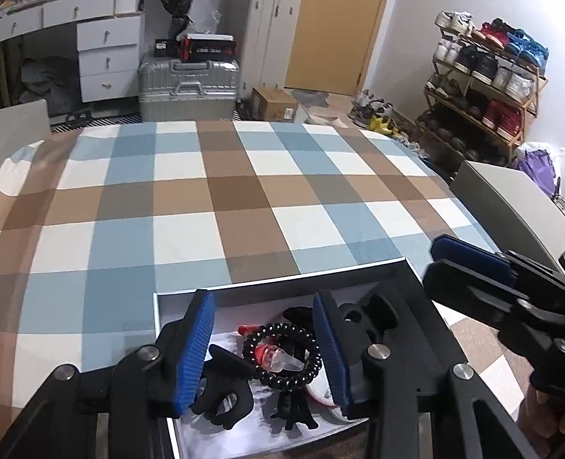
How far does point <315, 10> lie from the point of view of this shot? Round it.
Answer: Estimated at 1.66m.
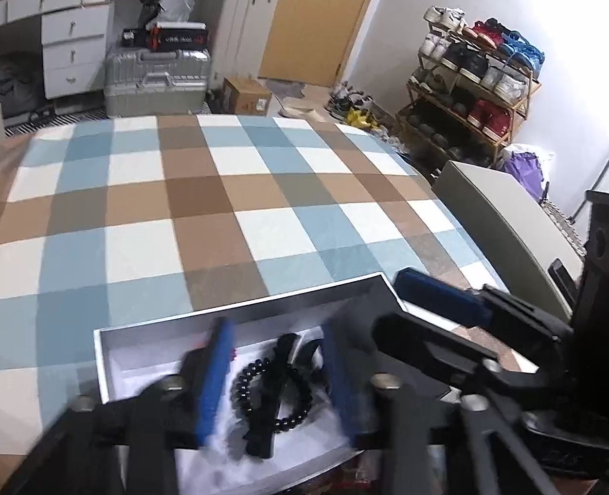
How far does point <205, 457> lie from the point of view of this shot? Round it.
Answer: Estimated at 0.14m.
